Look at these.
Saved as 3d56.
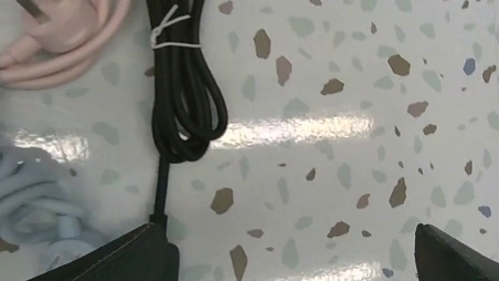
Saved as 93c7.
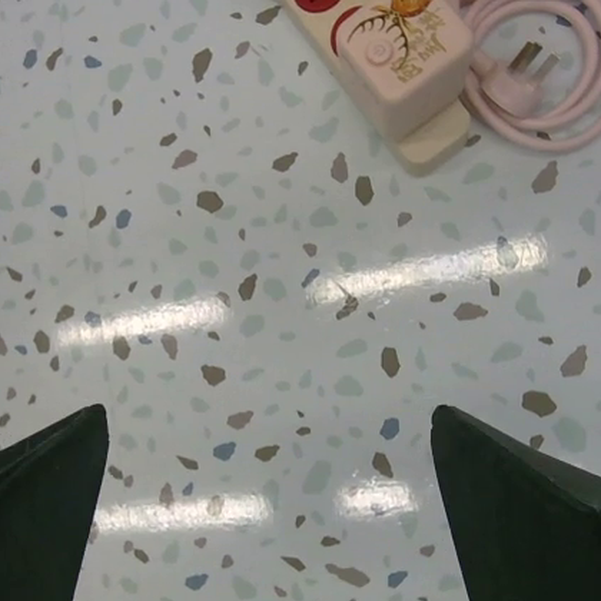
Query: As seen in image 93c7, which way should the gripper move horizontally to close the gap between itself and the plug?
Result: right
